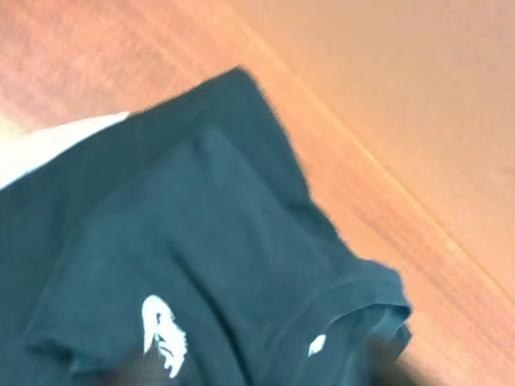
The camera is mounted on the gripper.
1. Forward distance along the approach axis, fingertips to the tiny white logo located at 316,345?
12.0 centimeters
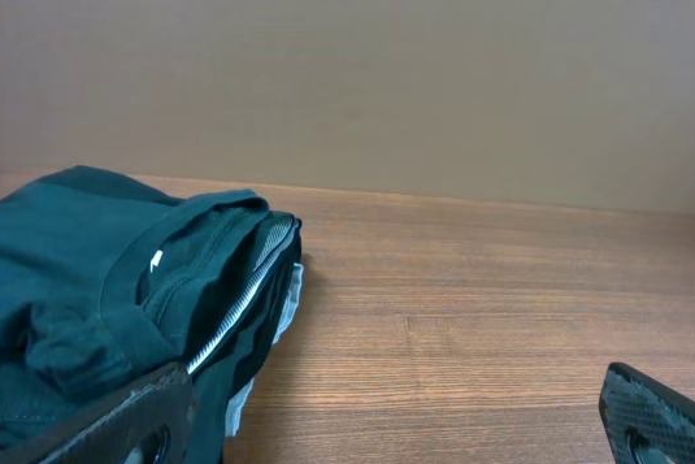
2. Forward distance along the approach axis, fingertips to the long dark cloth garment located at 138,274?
14.9 centimeters
